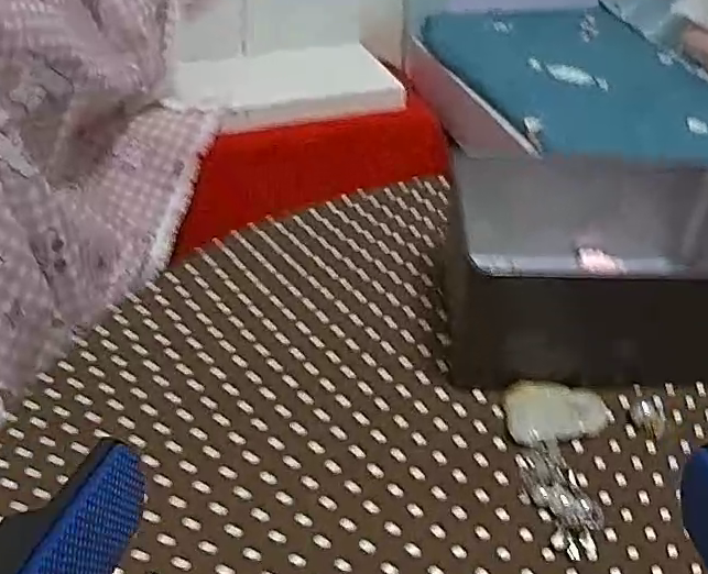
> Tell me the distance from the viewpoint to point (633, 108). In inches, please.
46.2 in
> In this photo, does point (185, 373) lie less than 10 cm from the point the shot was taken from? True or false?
false
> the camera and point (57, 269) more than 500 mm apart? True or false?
true
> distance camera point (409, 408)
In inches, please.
11.1 in
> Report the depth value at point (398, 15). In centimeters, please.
151.2 cm
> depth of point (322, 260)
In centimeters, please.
36.1 cm
